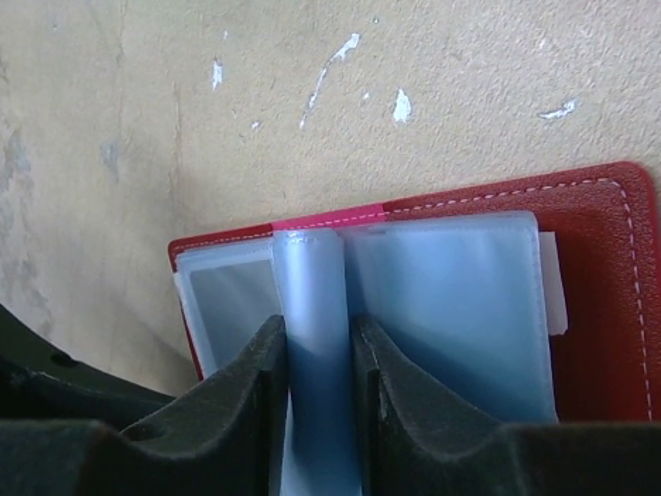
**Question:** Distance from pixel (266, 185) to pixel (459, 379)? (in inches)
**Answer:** 3.3 in

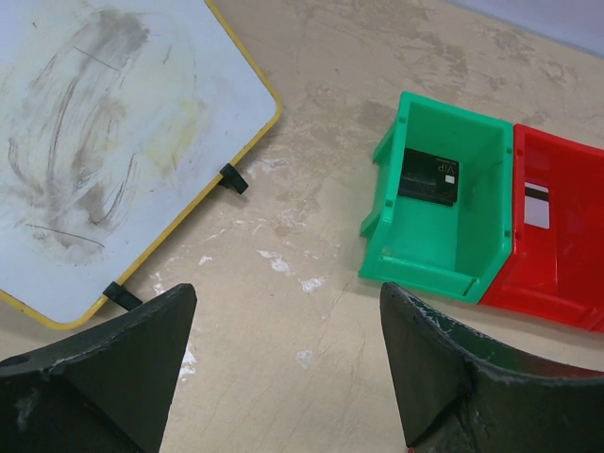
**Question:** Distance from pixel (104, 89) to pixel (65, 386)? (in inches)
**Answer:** 11.6 in

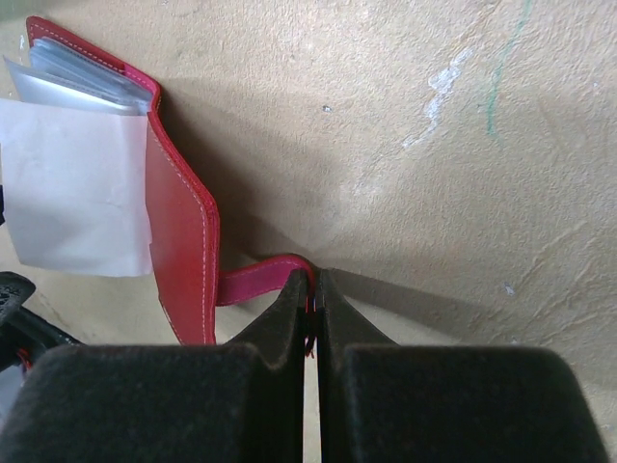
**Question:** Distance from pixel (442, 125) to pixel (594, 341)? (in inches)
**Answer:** 3.0 in

